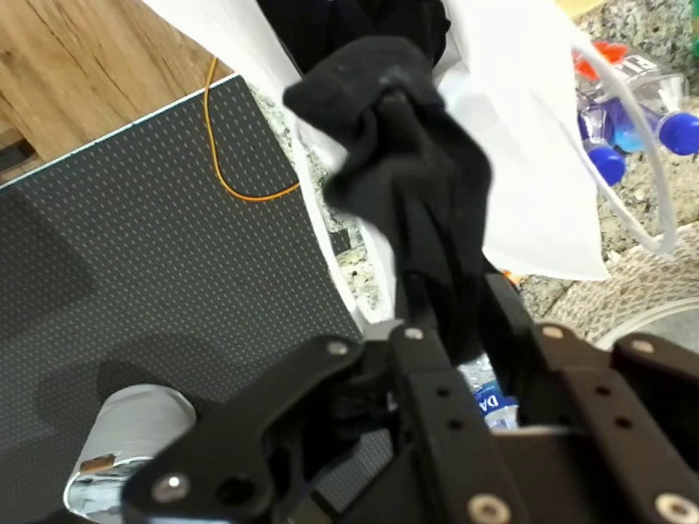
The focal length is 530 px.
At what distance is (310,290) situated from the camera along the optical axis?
5.428ft

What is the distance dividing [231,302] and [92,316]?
0.419 meters

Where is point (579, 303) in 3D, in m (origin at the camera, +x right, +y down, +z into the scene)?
(0.248, 0.045, 0.569)

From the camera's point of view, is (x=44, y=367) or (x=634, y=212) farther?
(x=44, y=367)

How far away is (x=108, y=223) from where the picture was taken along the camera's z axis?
4.812ft

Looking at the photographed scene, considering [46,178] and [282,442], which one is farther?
[46,178]

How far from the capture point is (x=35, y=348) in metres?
1.683

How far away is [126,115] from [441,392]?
1.405 meters

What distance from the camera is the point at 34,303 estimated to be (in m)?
1.589

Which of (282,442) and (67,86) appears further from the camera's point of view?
(67,86)

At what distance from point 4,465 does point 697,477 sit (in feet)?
7.900

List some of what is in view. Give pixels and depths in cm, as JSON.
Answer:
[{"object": "black sock", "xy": [427, 183], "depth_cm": 14.9}]

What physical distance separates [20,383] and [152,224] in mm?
776

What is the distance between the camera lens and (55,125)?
132.1 cm

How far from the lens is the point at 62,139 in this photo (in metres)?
1.344

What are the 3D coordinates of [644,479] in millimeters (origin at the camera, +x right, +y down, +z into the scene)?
(41, 30, 73)

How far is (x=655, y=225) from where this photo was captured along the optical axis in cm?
52.9

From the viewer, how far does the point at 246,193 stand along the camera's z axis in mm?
1456
